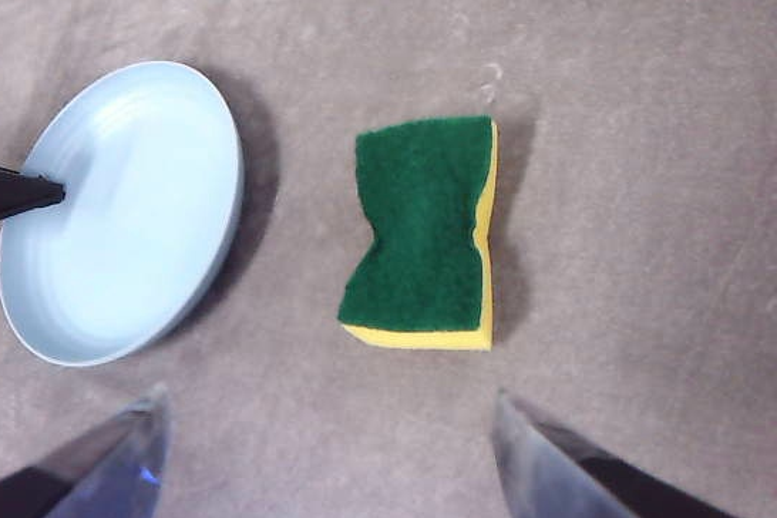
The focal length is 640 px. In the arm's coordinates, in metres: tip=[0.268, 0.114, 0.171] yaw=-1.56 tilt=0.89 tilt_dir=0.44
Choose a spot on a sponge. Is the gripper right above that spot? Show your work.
Sponge: at (417, 292)
Where the gripper would land: (508, 487)
Error right in the picture ≈ -0.022 m
Error up in the picture ≈ 0.077 m
Picture right, in the arm's axes = (cos(yaw), sin(yaw)) = (cos(-1.56), sin(-1.56)) = (0.011, -1.000)
Picture up, in the arm's axes = (-sin(yaw), cos(yaw)) = (1.000, 0.011)
Move = error right × picture right + error up × picture up = -0.022 × (0.011, -1.000) + 0.077 × (1.000, 0.011) = (0.077, 0.023) m
Target = tip + move = (0.268, 0.114) + (0.077, 0.023) = (0.345, 0.137) m
Distance to move = √(0.077² + 0.023²) = 0.080 m
Lined up (within 0.02 m)? 0.080 ≥ 0.02, so no
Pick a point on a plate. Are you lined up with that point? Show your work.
Plate: at (101, 269)
Where the gripper would land: (508, 487)
Error right in the picture ≈ -0.243 m
Error up in the picture ≈ 0.144 m
Picture right, in the arm's axes = (cos(yaw), sin(yaw)) = (cos(-1.56), sin(-1.56)) = (0.011, -1.000)
Picture up, in the arm's axes = (-sin(yaw), cos(yaw)) = (1.000, 0.011)
Move = error right × picture right + error up × picture up = -0.243 × (0.011, -1.000) + 0.144 × (1.000, 0.011) = (0.141, 0.245) m
Target = tip + move = (0.268, 0.114) + (0.141, 0.245) = (0.409, 0.359) m
Distance to move = √(0.141² + 0.245²) = 0.283 m
Lined up (within 0.02 m)? 0.283 ≥ 0.02, so no
